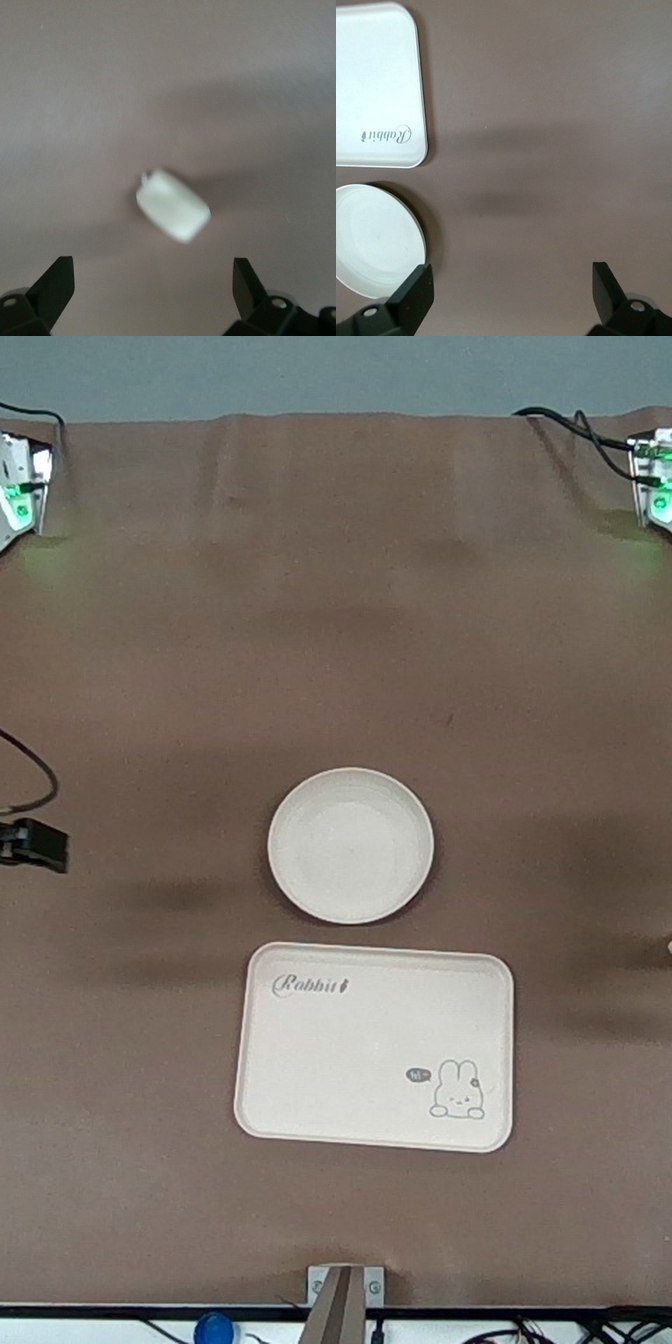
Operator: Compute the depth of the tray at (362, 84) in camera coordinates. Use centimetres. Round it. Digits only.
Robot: 39
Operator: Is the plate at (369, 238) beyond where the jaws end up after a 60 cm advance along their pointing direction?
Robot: No.
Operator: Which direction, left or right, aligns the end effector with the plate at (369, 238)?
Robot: left
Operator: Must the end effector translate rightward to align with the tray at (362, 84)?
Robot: No.
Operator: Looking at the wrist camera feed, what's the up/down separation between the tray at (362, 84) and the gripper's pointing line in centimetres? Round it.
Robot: 15 up
